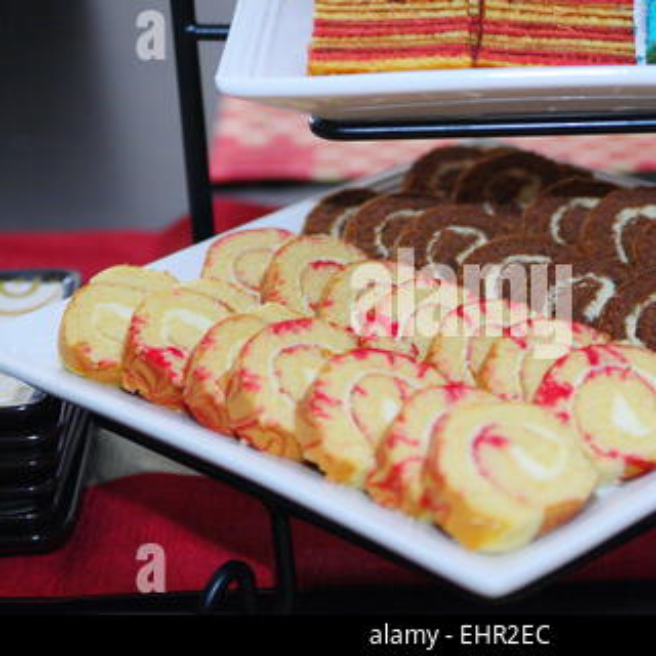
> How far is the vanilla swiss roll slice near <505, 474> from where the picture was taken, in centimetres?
The vanilla swiss roll slice near <505, 474> sits about 68.2 centimetres away.
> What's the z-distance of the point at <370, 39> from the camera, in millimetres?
Estimated at 744 millimetres.
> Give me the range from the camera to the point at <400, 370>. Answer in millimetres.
751 millimetres from the camera.
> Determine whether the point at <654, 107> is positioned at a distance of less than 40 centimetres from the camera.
No
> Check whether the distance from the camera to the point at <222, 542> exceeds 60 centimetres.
Yes
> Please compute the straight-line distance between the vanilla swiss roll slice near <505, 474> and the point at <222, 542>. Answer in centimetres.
About 27.2 centimetres apart.
